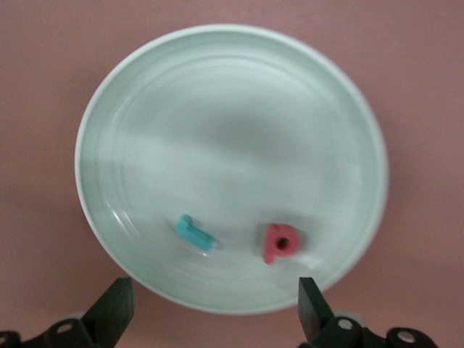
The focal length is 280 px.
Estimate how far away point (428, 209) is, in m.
0.20
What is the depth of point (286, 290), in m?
0.21
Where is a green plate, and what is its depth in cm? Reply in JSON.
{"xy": [232, 87], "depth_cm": 17.6}
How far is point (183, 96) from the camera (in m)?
0.18
